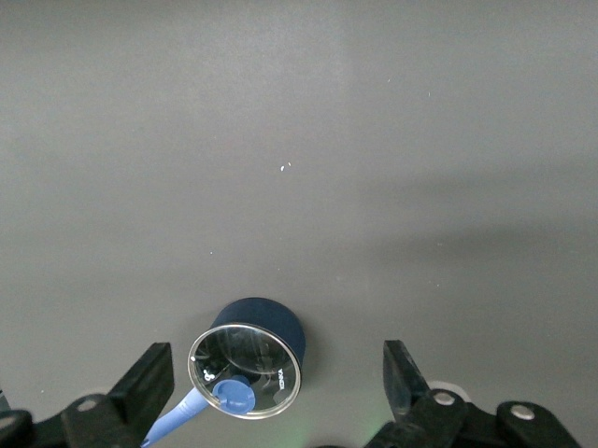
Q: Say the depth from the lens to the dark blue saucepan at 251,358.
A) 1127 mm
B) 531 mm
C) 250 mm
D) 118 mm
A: B
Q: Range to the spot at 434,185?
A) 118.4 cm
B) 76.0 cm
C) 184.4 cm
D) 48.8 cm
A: D
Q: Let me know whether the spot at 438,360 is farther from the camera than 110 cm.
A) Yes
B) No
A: B
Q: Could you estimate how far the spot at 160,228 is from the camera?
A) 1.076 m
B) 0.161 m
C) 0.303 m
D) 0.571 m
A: D
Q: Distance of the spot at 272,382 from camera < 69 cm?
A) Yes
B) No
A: A
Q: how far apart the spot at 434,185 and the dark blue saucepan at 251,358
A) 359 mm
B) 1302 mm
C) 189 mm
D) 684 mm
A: A
